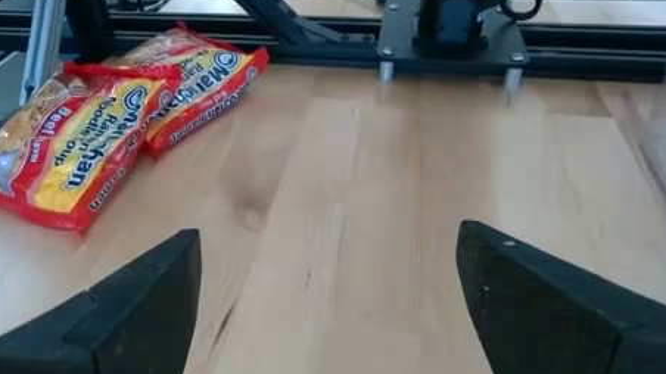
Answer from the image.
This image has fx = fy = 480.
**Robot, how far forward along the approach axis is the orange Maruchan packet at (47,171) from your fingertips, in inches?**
7.6 in from the fingertips.

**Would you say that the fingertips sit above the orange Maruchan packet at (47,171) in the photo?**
No.

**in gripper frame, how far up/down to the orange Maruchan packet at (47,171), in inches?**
It's 2.0 in down in the gripper's frame.

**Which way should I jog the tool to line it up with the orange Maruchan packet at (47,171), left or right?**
Pretty sure it's left.

